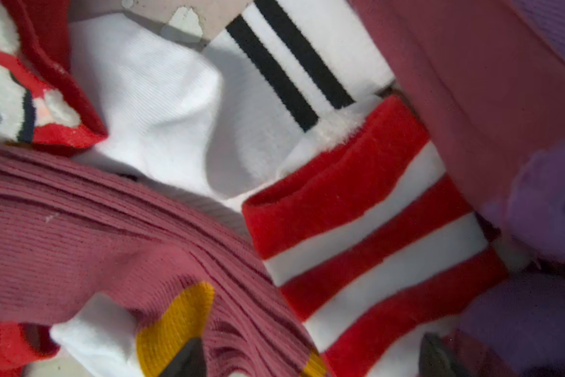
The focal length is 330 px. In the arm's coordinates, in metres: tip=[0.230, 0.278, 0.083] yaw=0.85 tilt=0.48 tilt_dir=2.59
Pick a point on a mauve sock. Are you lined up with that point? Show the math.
Mauve sock: pixel (238, 293)
Where the gripper would land: (311, 303)
Offset right in the image ≈ -0.035 m
Offset up in the image ≈ -0.006 m (as if seen from straight overhead; perspective puts the point's pixel above the landing spot)
Image right, in the arm's axes = (cos(yaw), sin(yaw)) = (cos(0.85), sin(0.85)) = (0.660, 0.751)
Image up, in the arm's axes = (-sin(yaw), cos(yaw)) = (-0.751, 0.660)
Move = offset right × image right + offset up × image up = -0.035 × (0.660, 0.751) + (-0.006) × (-0.751, 0.660) = (-0.019, -0.030) m
New position = tip + move = (0.230, 0.278) + (-0.019, -0.030) = (0.211, 0.248) m
Distance to move = √((-0.019)² + (-0.030)²) = 0.036 m
Lined up (within 0.02 m)? 0.036 ≥ 0.02, so no
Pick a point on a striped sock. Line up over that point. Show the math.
Striped sock: pixel (368, 259)
Where the gripper would land: (311, 303)
Offset right in the image ≈ 0.022 m
Offset up in the image ≈ 0.016 m
Image right, in the arm's axes = (cos(yaw), sin(yaw)) = (cos(0.85), sin(0.85)) = (0.660, 0.751)
Image up, in the arm's axes = (-sin(yaw), cos(yaw)) = (-0.751, 0.660)
Move = offset right × image right + offset up × image up = 0.022 × (0.660, 0.751) + 0.016 × (-0.751, 0.660) = (0.003, 0.027) m
New position = tip + move = (0.230, 0.278) + (0.003, 0.027) = (0.233, 0.305) m
Distance to move = √(0.003² + 0.027²) = 0.027 m
Already lined up (within 0.02 m)? 0.027 ≥ 0.02, so no
